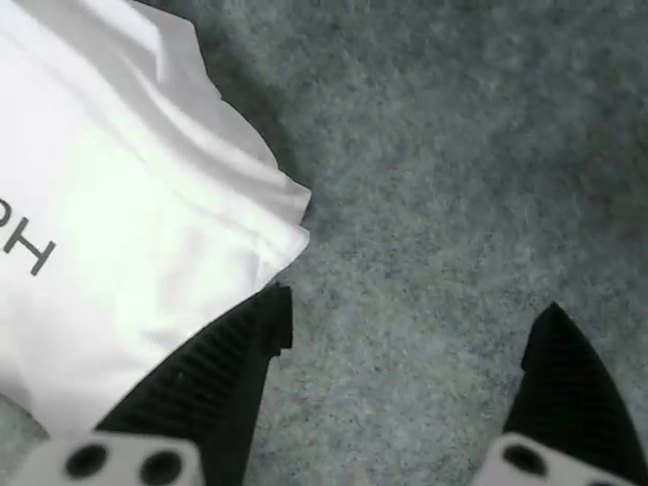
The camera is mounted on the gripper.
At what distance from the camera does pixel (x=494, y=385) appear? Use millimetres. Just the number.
194

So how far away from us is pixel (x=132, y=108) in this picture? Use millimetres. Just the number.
143

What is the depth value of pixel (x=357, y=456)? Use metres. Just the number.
0.218

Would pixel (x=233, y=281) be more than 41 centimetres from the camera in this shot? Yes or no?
No

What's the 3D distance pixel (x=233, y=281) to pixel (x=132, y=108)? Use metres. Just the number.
0.067

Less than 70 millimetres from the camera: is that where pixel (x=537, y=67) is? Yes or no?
No

